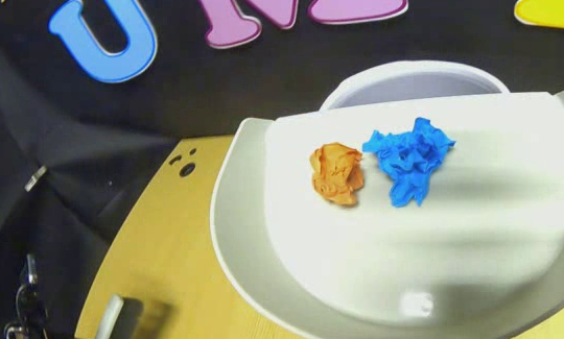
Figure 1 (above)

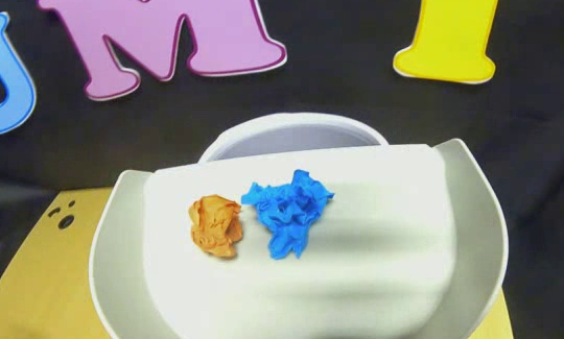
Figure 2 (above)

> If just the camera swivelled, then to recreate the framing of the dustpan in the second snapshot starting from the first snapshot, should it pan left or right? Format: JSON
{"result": "right"}
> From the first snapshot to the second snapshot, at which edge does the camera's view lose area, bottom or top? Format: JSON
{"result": "bottom"}
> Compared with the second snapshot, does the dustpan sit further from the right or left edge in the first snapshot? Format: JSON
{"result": "left"}
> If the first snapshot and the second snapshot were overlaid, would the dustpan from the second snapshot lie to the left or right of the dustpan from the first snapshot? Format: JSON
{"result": "left"}
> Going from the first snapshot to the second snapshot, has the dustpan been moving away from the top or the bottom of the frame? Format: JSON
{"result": "the top"}
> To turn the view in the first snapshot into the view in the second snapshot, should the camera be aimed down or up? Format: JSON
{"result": "up"}
